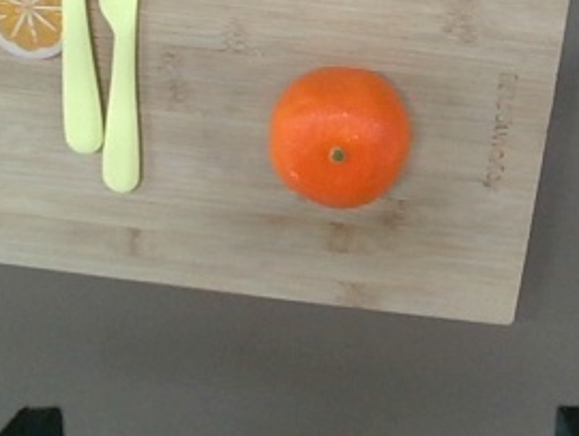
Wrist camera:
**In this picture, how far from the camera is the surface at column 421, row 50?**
around 17.5 inches

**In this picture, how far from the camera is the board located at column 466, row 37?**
around 17.2 inches

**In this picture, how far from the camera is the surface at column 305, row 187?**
around 16.6 inches

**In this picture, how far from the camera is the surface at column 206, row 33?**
around 18.0 inches

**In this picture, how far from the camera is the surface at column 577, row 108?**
around 17.9 inches

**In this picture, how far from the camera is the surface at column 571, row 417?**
around 5.6 inches

